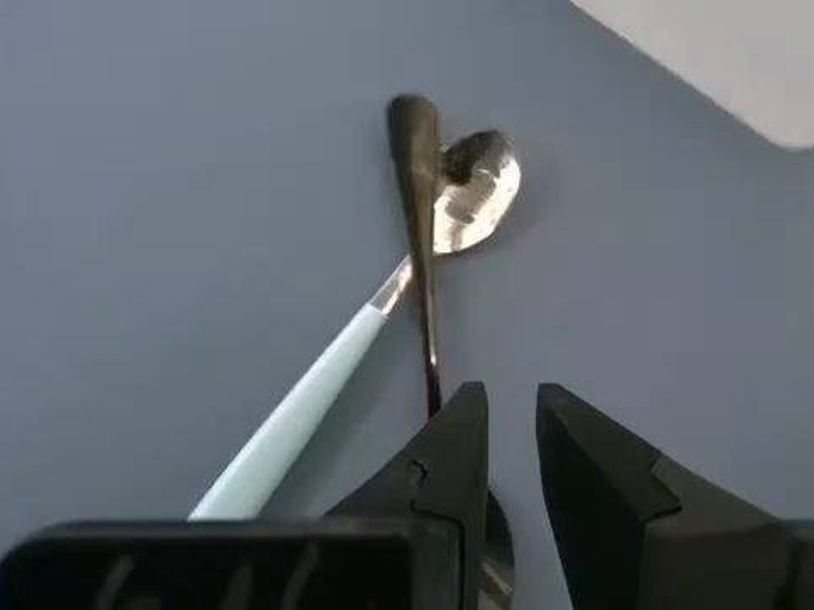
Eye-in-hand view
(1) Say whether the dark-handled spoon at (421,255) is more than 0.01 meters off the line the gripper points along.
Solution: yes
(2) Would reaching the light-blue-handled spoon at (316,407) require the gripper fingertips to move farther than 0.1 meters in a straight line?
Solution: no
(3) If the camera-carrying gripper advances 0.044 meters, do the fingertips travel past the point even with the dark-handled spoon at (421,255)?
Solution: no
